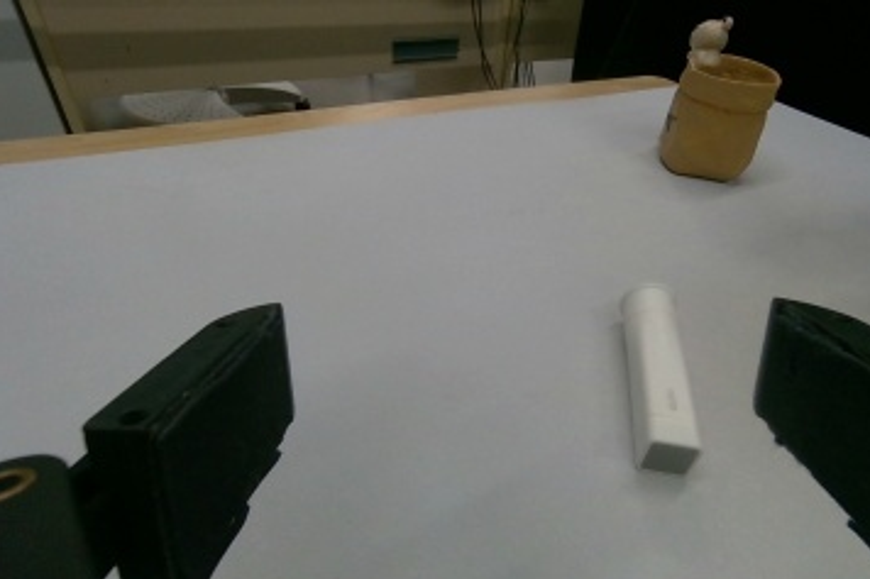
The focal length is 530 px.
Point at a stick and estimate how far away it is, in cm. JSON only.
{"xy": [661, 377], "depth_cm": 21.2}
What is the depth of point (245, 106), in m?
1.833
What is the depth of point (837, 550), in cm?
18.3
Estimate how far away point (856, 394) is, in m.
0.069
